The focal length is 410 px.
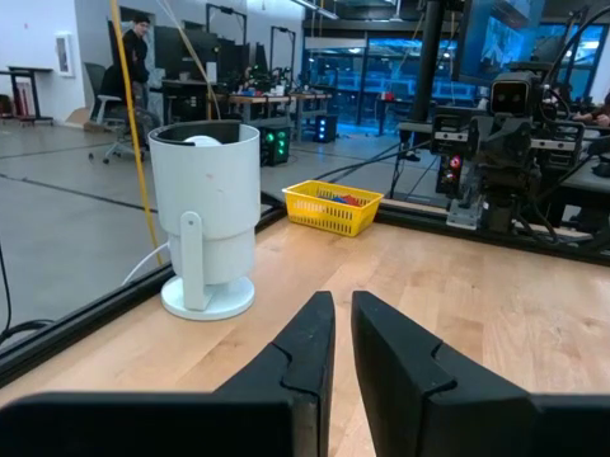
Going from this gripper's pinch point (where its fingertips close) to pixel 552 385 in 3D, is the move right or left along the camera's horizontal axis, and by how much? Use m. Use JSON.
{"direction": "right", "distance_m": 0.214}

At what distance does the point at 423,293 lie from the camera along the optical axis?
514 mm

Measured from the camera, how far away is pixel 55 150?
441.7cm

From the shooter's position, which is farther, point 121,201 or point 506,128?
point 121,201

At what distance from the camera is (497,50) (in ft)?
3.47

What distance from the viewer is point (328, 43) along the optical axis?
478.5 cm

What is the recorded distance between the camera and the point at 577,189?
3.095 ft

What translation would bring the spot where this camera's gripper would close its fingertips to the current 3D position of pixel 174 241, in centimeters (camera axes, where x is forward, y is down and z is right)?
(30.0, -0.7, -13.9)

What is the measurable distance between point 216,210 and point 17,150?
4992 millimetres

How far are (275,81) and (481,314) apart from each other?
4509 mm

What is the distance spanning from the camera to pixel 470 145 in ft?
1.80

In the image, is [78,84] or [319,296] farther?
[78,84]

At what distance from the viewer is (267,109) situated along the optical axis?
4533mm

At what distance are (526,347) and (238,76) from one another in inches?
170.12

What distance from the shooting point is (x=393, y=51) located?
4.65 metres

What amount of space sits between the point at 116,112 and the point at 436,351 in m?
5.01

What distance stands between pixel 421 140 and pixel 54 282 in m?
1.76

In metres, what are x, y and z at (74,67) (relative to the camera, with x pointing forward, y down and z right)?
(5.182, -2.044, -2.934)

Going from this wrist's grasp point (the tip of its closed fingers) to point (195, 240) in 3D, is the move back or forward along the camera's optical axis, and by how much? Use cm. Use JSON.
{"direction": "forward", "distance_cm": 27.4}

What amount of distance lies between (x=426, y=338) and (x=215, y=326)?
365mm

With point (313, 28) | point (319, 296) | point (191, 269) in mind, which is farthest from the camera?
point (313, 28)

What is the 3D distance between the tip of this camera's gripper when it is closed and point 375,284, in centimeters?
43.2

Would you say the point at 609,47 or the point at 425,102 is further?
the point at 609,47

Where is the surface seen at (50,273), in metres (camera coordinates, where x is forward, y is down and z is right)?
(1.989, 0.221, -1.251)

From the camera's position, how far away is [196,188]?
0.37 meters

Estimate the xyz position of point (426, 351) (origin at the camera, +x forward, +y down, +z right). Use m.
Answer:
(0.071, 0.021, 0.021)

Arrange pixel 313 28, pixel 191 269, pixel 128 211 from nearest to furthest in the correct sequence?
1. pixel 191 269
2. pixel 128 211
3. pixel 313 28
